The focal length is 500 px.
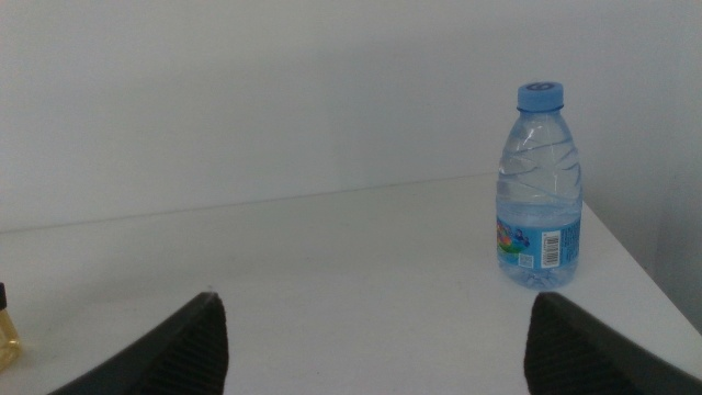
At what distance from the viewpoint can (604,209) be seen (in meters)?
0.658

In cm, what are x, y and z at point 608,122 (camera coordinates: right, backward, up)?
(31.3, -60.8, 9.1)

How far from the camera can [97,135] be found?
2.100 feet

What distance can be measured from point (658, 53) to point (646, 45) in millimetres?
18

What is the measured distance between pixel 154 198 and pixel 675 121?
2.185 feet

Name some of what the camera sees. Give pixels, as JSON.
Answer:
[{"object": "small clear water bottle", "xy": [539, 192]}]

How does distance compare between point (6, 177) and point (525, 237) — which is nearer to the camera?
point (525, 237)

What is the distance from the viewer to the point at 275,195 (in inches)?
26.34

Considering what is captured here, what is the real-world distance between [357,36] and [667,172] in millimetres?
424

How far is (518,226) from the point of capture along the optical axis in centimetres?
39.3

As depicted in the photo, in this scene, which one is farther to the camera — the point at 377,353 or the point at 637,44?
the point at 637,44

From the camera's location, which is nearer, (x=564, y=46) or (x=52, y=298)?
(x=52, y=298)

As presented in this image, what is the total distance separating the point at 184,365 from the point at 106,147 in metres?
0.630

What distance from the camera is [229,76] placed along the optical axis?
1.969 feet

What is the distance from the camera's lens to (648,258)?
2.259ft

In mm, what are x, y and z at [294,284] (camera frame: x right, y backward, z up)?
(-54, -470, -83)

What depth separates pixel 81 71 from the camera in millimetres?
604

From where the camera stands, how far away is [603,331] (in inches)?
3.71
